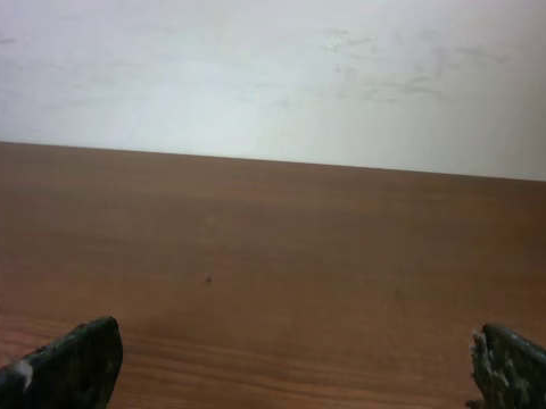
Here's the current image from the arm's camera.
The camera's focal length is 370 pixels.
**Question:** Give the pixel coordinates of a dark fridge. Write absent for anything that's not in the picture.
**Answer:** absent

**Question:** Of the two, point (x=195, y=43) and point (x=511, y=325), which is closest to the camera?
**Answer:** point (x=511, y=325)

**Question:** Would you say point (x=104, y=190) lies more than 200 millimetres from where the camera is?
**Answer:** Yes.

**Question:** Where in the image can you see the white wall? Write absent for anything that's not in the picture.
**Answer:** (x=281, y=78)

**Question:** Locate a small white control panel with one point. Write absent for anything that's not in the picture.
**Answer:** absent

